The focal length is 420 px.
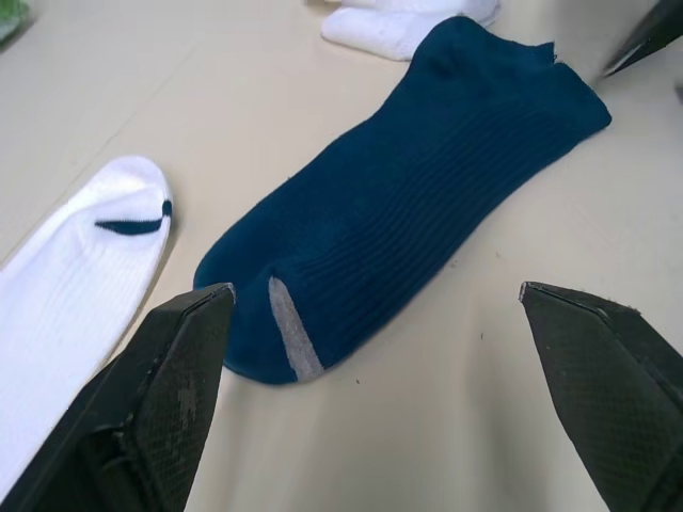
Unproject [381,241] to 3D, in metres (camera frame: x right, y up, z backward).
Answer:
(0.014, 0.005, -0.166)

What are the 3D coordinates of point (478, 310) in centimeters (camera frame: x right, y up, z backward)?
(4.6, -2.0, -14.7)

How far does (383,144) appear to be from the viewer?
19.5cm

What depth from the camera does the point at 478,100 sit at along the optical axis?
7.80 inches

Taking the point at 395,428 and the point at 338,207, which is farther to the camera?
the point at 338,207

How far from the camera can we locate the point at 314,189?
188mm

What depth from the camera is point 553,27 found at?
8.94 inches

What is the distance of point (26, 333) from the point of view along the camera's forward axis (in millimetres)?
170

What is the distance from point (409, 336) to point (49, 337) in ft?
0.466

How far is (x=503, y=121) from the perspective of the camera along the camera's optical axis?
0.621 feet

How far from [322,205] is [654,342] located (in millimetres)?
133

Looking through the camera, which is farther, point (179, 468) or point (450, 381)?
point (450, 381)

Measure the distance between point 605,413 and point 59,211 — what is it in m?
0.235

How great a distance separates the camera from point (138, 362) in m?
0.064

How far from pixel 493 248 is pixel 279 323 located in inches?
3.31

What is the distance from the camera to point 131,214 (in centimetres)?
19.7

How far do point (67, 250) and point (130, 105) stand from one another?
0.116m

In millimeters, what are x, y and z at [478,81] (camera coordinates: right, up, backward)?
(64, 83, -203)

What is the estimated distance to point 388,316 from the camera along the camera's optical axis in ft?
0.494

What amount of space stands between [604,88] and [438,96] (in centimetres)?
7.6

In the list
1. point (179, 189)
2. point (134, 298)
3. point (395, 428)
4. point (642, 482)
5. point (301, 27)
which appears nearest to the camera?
point (642, 482)

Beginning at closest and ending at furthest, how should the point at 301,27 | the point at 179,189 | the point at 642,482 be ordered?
the point at 642,482 < the point at 179,189 < the point at 301,27

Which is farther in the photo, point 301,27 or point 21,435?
point 301,27
